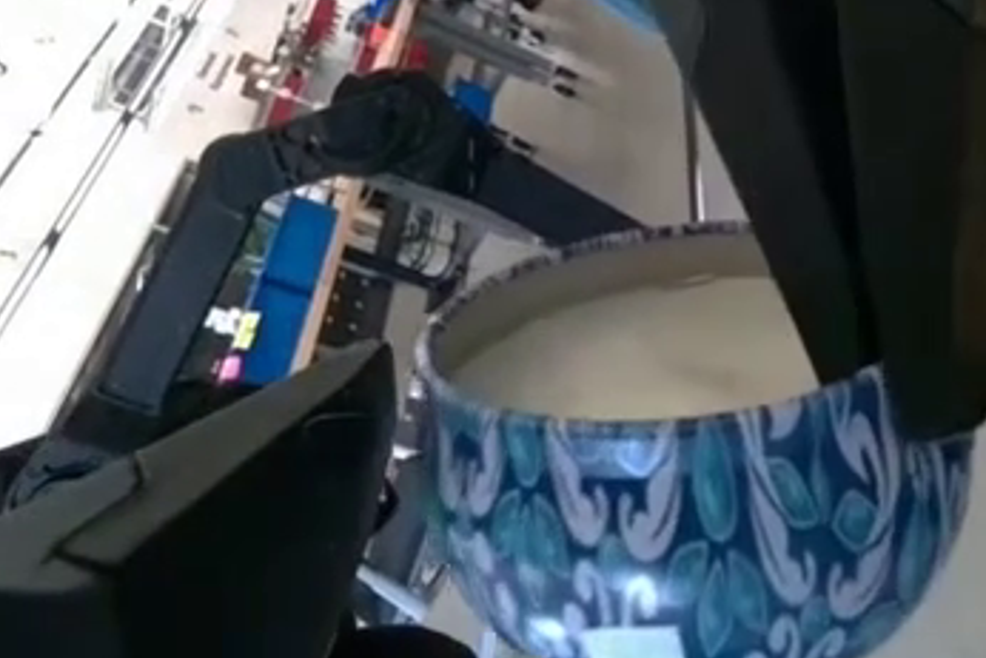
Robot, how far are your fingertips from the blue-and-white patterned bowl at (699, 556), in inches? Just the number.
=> 1.3
